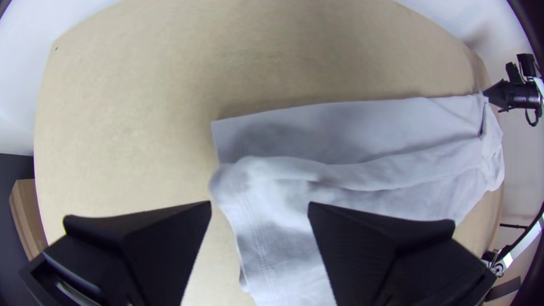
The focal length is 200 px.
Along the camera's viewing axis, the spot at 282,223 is 13.4 cm out.
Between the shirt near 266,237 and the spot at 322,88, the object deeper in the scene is the spot at 322,88.
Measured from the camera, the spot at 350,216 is 6.8 cm away.
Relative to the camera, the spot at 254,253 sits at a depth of 13.7 cm.
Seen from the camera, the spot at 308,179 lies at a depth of 13.4 cm.
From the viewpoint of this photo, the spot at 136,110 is 14.3 cm away.
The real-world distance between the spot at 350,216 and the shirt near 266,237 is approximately 8.2 cm.
